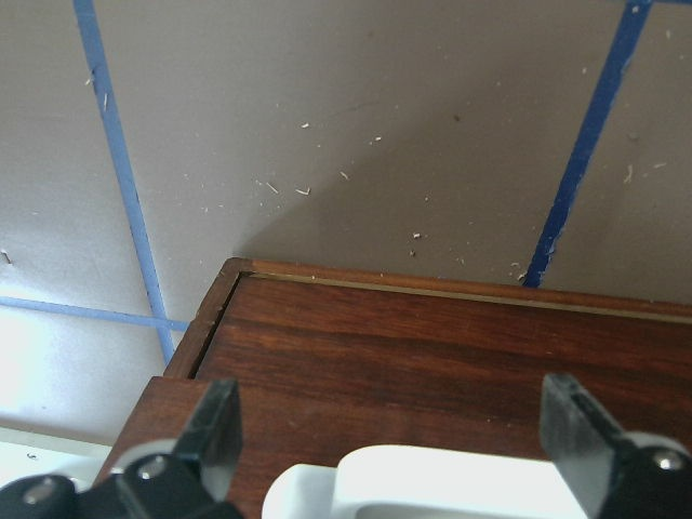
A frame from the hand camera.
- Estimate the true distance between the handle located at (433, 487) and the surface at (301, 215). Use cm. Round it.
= 16
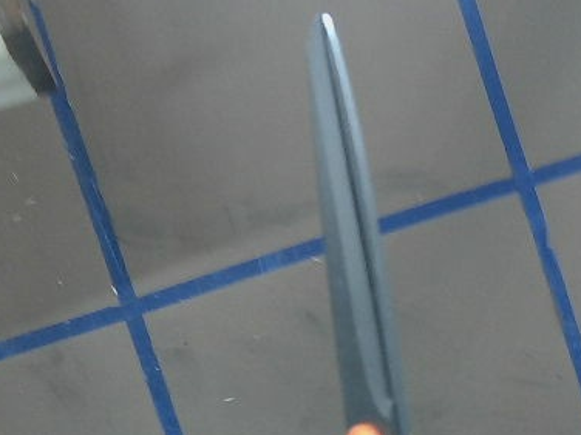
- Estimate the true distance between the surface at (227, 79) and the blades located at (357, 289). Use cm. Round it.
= 29
